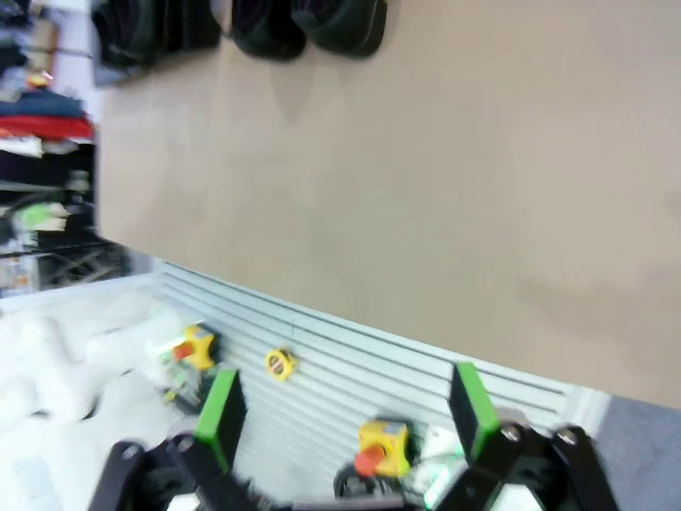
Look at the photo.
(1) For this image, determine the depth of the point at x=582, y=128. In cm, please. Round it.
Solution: I'd estimate 28 centimetres.
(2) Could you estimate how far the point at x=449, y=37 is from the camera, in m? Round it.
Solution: It's about 0.34 metres away.
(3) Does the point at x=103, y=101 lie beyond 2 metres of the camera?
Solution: No
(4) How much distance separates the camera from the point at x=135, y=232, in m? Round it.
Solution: About 0.75 metres.
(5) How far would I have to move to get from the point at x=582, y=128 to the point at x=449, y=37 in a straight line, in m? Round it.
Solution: Roughly 0.16 metres in a straight line.
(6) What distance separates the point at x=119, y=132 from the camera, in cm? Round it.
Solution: Looks like 76 centimetres.
